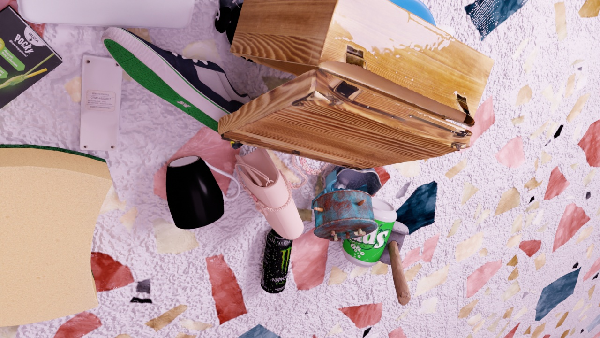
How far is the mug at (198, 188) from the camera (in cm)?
69.8
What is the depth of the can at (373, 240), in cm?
94.3
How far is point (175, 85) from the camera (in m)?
0.58
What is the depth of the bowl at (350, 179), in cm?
85.8
